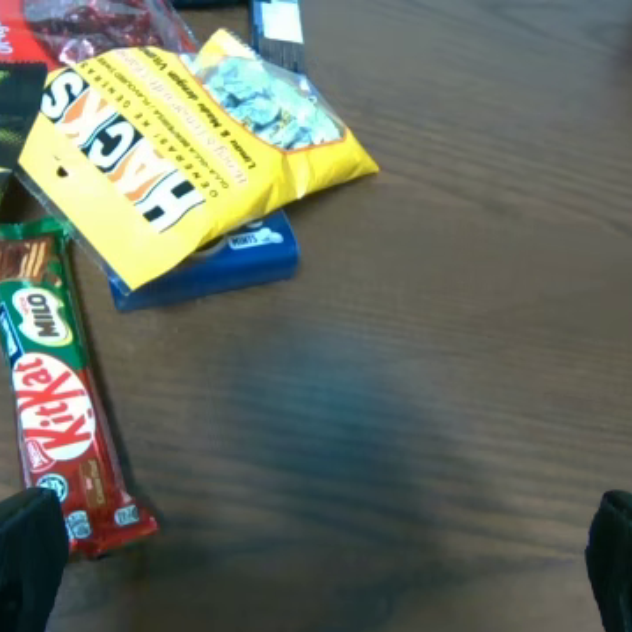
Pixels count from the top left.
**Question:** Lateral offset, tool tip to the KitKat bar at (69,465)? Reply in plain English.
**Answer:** To be in line with the KitKat bar at (69,465), the fingertips should slide 7.8 cm to the left.

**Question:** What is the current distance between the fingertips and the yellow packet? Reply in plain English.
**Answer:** From the fingertips, the distance to the yellow packet comes to 16.7 cm.

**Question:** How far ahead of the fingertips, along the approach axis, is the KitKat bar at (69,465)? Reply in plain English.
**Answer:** Looking down the gripper's axis, the fingertips are behind the KitKat bar at (69,465) by 6.7 cm.

